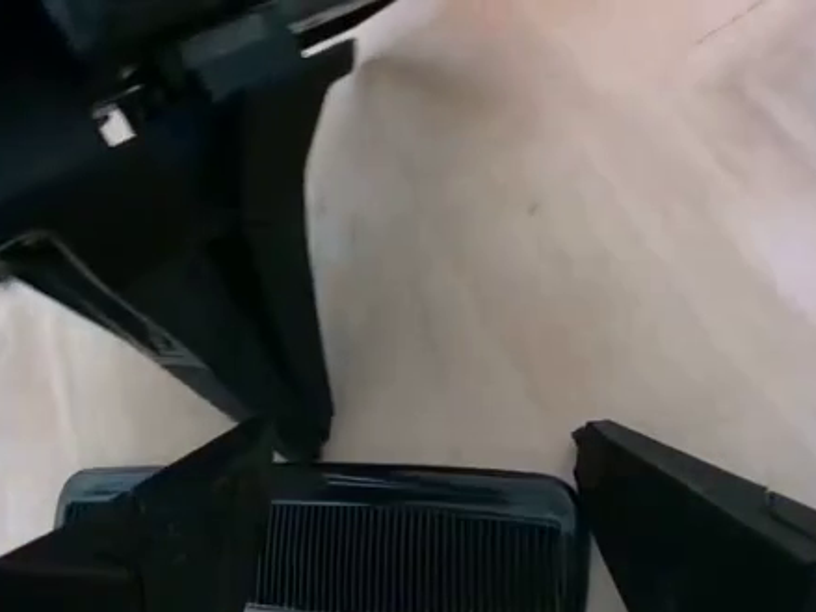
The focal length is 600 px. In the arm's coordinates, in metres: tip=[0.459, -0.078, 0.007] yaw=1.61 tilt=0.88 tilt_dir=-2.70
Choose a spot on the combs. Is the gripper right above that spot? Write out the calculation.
Combs: pixel (417, 560)
Where the gripper would land: (429, 444)
Offset right in the image ≈ -0.004 m
Offset up in the image ≈ -0.021 m
Image right, in the arm's axes = (cos(yaw), sin(yaw)) = (cos(1.61), sin(1.61)) = (-0.039, 0.999)
Image up, in the arm's axes = (-sin(yaw), cos(yaw)) = (-0.999, -0.039)
Move = offset right × image right + offset up × image up = -0.004 × (-0.039, 0.999) + (-0.021) × (-0.999, -0.039) = (0.021, -0.003) m
Target = tip + move = (0.459, -0.078) + (0.021, -0.003) = (0.480, -0.081) m
Distance to move = √(0.021² + (-0.003)²) = 0.021 m
Lined up (within 0.02 m)? 0.021 ≥ 0.02, so no
